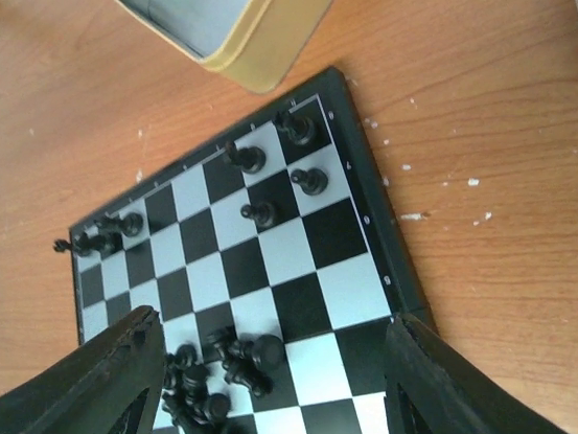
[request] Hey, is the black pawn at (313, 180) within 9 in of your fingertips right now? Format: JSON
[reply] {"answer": true}
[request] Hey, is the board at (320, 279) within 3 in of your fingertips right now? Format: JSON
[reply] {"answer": false}
